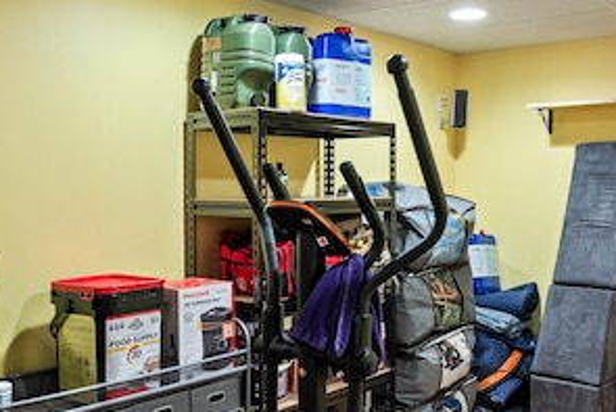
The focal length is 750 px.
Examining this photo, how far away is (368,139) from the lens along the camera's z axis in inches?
160

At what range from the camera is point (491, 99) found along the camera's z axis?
4.67 metres

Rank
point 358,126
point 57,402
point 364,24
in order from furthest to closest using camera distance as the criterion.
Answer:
point 364,24 → point 358,126 → point 57,402

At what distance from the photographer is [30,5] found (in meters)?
2.74

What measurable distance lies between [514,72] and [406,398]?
218cm

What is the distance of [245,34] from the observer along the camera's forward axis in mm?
3048

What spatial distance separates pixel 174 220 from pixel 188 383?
0.76 metres

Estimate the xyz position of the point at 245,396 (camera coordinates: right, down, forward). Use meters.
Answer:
(-0.23, 0.72, 2.91)

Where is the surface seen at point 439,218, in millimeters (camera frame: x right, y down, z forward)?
(294, 28, 1642)

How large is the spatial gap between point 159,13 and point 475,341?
2296 millimetres

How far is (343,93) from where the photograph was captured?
3205 millimetres

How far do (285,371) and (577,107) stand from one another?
234 cm

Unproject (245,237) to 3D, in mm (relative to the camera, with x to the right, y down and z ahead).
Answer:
(-256, 136, 3314)

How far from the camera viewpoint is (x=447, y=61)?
4.74 m

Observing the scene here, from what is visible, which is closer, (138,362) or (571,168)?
(138,362)

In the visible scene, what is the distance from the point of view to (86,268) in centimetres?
292

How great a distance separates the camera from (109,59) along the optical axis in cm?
298

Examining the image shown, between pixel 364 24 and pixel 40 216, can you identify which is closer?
pixel 40 216

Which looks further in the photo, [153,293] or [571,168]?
[571,168]

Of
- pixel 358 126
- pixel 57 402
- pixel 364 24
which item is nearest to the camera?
pixel 57 402

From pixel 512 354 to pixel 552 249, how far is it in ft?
2.28

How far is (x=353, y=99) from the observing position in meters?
3.26

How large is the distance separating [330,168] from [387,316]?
0.80 m
